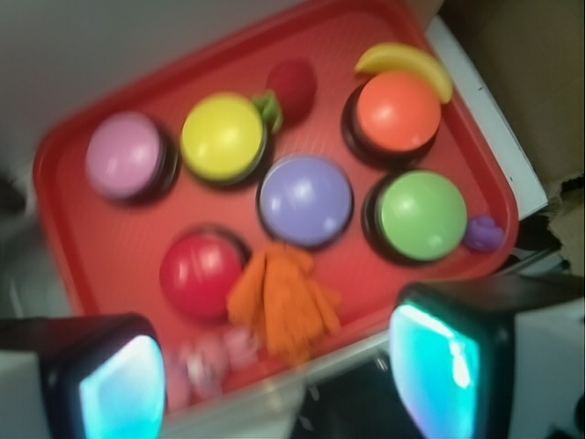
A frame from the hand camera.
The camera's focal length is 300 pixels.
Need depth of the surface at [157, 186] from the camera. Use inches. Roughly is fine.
11 inches
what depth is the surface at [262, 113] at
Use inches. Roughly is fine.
10 inches
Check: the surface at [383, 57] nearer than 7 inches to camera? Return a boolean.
false
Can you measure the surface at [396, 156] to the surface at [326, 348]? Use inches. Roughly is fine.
7 inches
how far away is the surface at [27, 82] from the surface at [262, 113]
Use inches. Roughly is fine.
8 inches
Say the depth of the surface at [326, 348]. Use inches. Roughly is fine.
10 inches
